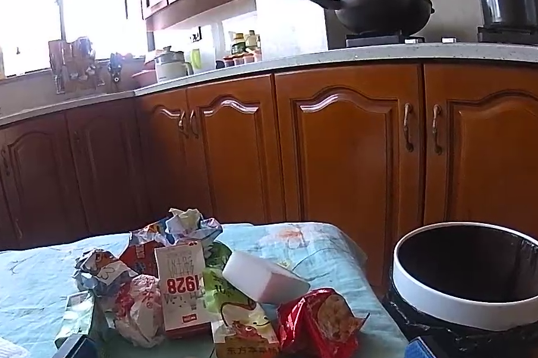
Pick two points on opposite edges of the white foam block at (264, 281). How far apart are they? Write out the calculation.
True size ≈ 3.6 cm
Opposite edges: (255, 301), (274, 263)
Size in the image = √((274 - 255)² + (301 - 263)²) = 42 px
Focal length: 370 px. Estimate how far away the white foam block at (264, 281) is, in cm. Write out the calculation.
Distance from the camera = focal length · true size / size in the image = 370 · 3.6 / 42 = 31.7 cm
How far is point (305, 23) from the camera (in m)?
1.232
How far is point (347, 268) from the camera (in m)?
0.420
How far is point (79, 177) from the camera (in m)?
1.615
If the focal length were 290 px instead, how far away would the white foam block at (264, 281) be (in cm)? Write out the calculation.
Distance from the camera = focal length · true size / size in the image = 290 · 3.6 / 42 = 24.9 cm
